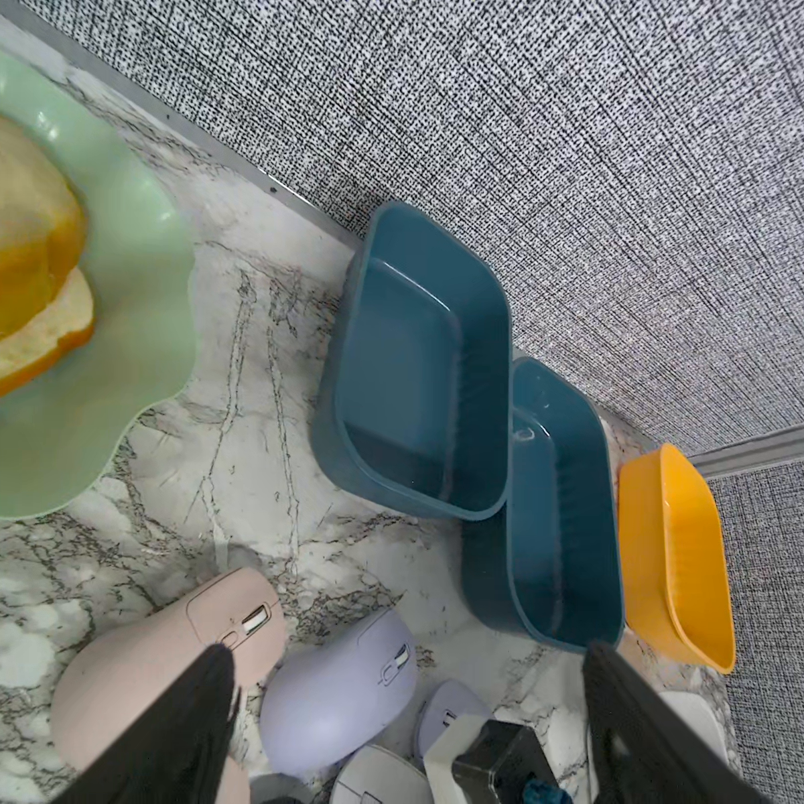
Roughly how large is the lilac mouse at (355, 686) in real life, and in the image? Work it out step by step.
Actual span ~ 10.2 cm
Opposite edges: (261, 738), (414, 655)
Span in pixels = sqrt((414 - 261)**2 + (738 - 655)**2) = 174 px
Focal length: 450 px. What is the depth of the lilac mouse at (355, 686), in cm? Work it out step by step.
Distance from the camera = focal length * actual span / span in pixels = 450 * 10.2 / 174 = 26.4 cm
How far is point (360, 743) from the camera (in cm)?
26.3
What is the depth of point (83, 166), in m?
0.240
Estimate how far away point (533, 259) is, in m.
0.474
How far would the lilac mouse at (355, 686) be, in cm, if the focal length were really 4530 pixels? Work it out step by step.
Distance from the camera = focal length * actual span / span in pixels = 4530 * 10.2 / 174 = 265.6 cm
